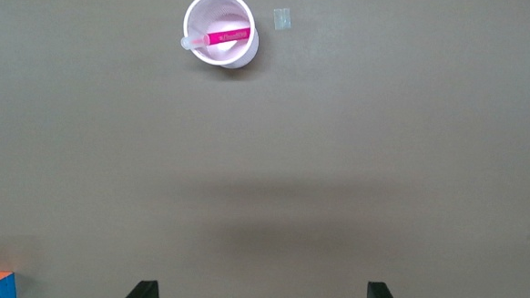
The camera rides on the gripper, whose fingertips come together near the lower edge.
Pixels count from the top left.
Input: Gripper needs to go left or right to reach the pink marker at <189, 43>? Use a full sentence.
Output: The lateral correction needed for the pink marker at <189, 43> is to the left.
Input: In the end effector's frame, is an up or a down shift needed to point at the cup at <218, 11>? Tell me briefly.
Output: You'd move up.
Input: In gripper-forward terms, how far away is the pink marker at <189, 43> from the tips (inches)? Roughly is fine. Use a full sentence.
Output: Measured along the approach axis, the fingertips are short of the pink marker at <189, 43> by 11 in.
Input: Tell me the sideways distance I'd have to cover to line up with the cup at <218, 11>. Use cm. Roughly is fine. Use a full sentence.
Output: In the left-right direction, the cup at <218, 11> is displaced from the claw by 9 cm left.
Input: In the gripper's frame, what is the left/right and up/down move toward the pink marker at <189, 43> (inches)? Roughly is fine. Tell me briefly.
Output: You'd move 4 in left and 7 in up.
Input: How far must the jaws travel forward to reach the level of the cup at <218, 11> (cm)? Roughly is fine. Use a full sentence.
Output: Along where the gripper points, the separation between its tips and the cup at <218, 11> is 35 cm.
